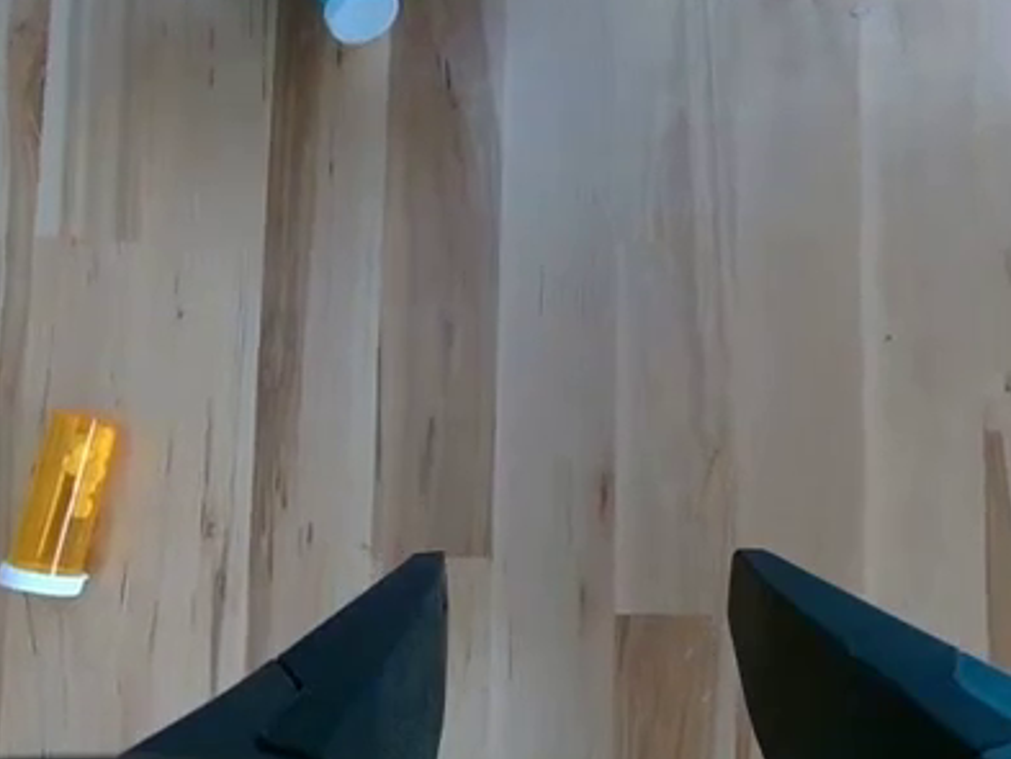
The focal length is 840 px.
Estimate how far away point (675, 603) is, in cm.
29.6
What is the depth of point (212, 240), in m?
0.308
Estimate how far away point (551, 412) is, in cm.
30.2
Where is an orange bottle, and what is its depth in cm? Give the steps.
Pixel: (47, 564)
Opposite edges: (37, 593), (82, 413)
Apparent span = √((82 - 37)² + (593 - 413)²) = 186 px
Real span ≈ 6.3 cm
Distance = focal length × real span / apparent span = 840 × 6.3 / 186 = 28.5 cm
